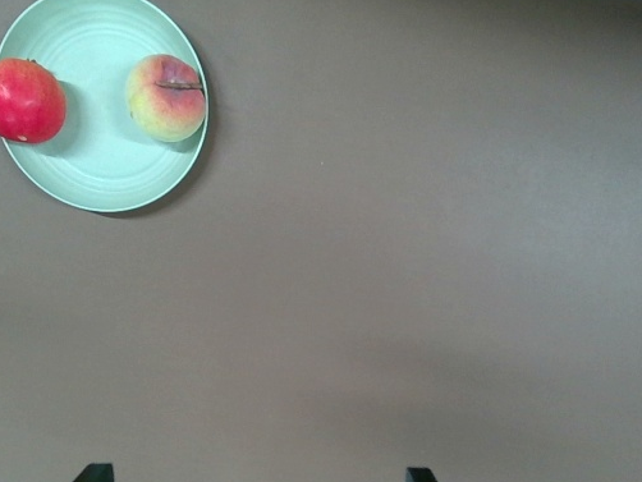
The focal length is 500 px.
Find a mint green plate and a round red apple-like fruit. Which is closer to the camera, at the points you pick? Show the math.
Mint green plate: at (87, 33), depth ≈ 52.1 cm
Round red apple-like fruit: at (22, 100), depth ≈ 46.8 cm
Compare the depths: 46.8 < 52.1
Closer to the camera: round red apple-like fruit
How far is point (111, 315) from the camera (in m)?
0.591
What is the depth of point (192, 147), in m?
0.544
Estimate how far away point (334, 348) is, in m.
0.604
